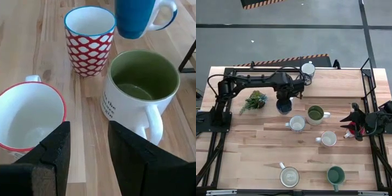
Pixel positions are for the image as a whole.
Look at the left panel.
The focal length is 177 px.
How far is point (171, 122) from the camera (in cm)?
29.3
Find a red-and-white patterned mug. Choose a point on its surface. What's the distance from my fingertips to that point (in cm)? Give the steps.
Where the fingertips would meet: at (90, 128), depth ≈ 10.9 cm
Red-and-white patterned mug: at (88, 41), depth ≈ 26.6 cm
Ahead = object depth − fingertip depth = 26.6 − 10.9 = 15.7 cm
Right of the fingertips ≈ 1.2 cm
Down from the fingertips ≈ -10.6 cm
Straight-line distance = √(ahead² + right² + down²) = √(15.7² + 1.2² + (-10.6)²) = 19.0 cm
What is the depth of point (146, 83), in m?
0.302
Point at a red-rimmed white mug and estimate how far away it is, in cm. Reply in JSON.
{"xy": [27, 117], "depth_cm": 25.4}
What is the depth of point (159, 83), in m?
0.277
